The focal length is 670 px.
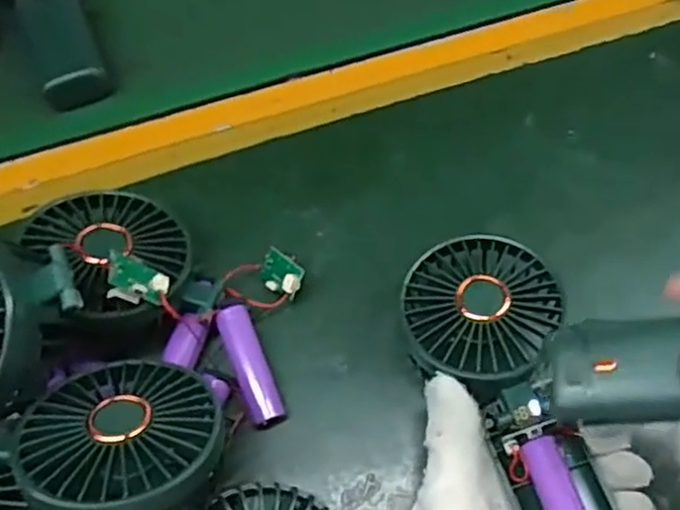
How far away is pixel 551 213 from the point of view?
41.2cm

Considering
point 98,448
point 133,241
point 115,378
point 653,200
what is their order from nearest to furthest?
point 98,448 → point 115,378 → point 133,241 → point 653,200

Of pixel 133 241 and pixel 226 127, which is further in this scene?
pixel 226 127

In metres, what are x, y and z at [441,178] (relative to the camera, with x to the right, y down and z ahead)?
(0.065, -0.048, 0.427)

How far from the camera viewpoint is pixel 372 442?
364mm

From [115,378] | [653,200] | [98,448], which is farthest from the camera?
[653,200]

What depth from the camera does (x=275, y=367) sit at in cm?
38.4

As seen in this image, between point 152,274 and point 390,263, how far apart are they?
13.9 centimetres

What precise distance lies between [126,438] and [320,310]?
5.49 inches

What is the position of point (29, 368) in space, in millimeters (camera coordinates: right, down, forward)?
(-138, 51, 307)

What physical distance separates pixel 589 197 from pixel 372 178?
0.453ft

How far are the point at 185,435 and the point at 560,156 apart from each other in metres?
0.29

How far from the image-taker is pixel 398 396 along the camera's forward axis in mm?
374

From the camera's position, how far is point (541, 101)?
0.45 metres

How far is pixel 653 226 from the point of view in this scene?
412mm

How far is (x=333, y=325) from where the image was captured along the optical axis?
15.60 inches

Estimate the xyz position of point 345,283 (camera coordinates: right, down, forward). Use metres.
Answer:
(0.004, 0.018, 0.405)

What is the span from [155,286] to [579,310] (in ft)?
0.77

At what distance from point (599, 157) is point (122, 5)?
367 mm

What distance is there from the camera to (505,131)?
1.442ft

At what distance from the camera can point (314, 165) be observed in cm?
43.2

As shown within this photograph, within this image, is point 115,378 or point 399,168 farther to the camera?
point 399,168

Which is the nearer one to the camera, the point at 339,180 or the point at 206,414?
the point at 206,414
